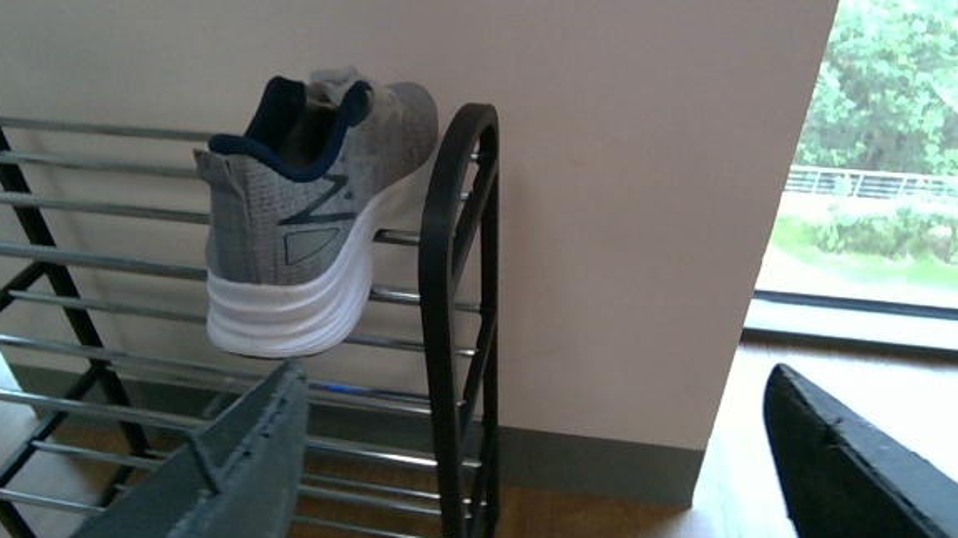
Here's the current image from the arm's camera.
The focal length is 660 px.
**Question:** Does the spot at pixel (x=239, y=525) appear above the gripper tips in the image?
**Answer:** No

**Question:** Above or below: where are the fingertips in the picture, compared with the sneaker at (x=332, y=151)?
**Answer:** Below

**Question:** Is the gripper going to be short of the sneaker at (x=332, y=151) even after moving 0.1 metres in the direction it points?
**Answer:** Yes

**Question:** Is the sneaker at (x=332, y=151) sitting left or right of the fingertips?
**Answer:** Left

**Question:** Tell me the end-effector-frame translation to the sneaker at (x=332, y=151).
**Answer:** Left by 0.085 metres, down by 0.064 metres and forward by 0.238 metres

